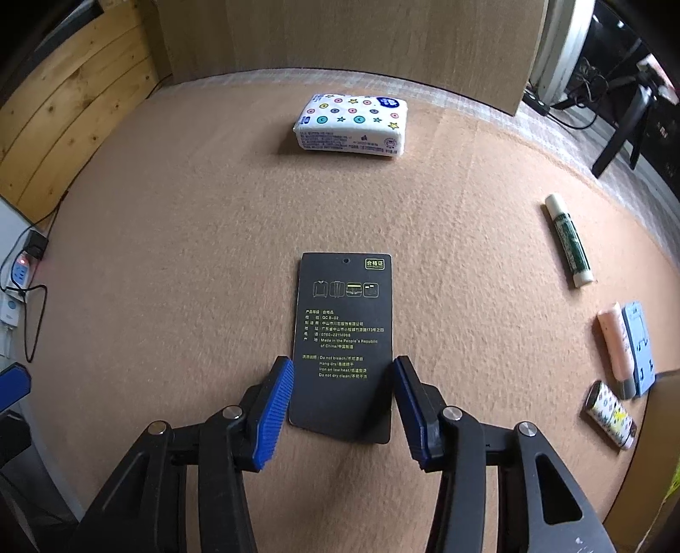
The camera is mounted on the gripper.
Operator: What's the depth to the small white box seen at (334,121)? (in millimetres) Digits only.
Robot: 157
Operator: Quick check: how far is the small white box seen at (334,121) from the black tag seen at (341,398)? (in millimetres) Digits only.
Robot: 177
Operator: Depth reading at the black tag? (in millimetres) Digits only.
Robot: 122
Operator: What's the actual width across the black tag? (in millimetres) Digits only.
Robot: 50
